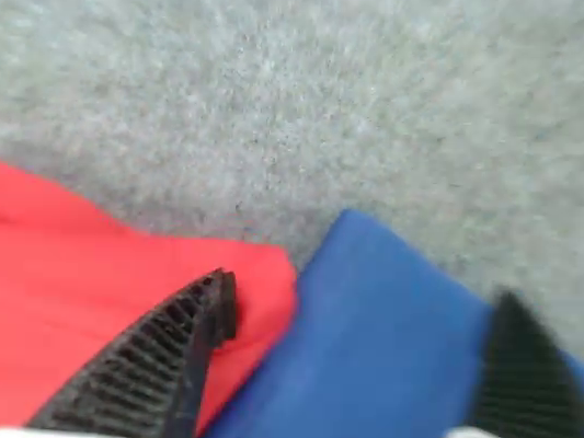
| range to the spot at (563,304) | 8.2 in |
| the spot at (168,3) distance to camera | 6.4 in |
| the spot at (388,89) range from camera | 7.2 in |
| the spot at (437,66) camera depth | 7.3 in |
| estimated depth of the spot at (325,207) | 7.2 in |
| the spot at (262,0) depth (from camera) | 6.7 in |
